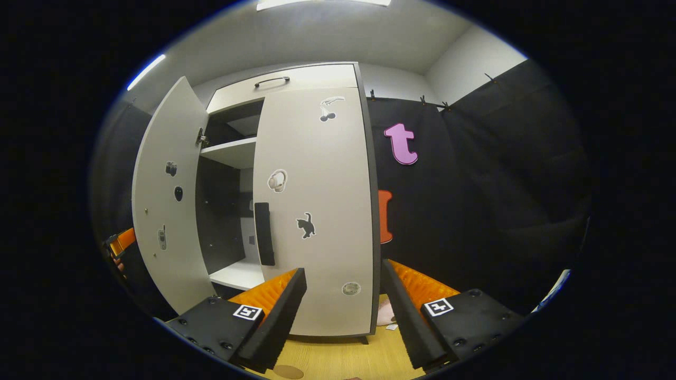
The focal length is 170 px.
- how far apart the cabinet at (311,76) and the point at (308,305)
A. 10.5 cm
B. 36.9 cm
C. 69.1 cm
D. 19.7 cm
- C
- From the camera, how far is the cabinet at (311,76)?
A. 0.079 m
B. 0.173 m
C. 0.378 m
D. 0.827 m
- C
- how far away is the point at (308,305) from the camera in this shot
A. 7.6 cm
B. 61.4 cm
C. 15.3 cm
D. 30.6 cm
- D
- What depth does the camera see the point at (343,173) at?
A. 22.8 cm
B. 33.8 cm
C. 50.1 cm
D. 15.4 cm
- B
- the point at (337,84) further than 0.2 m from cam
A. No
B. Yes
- B
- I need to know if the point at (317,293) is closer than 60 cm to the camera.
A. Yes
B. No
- A
